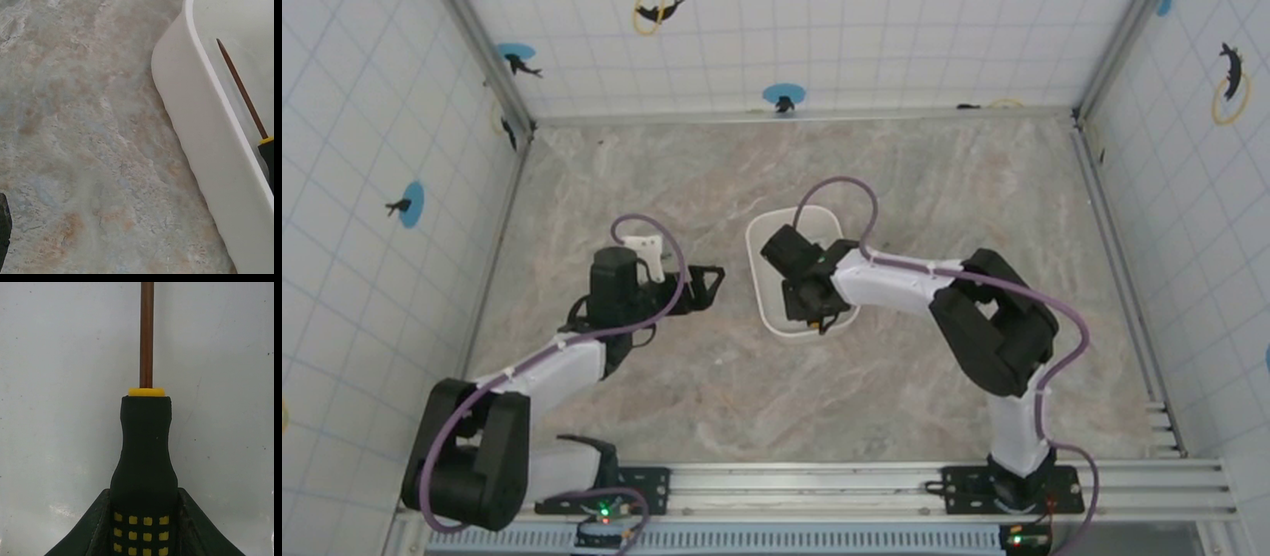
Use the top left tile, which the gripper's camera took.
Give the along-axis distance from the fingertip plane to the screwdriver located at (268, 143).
139 millimetres in the pointing direction.
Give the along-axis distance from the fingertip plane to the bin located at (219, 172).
80 millimetres in the pointing direction.
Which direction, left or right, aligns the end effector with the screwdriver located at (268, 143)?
I'm going with right.
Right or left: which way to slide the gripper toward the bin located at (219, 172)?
Going by the photo, right.
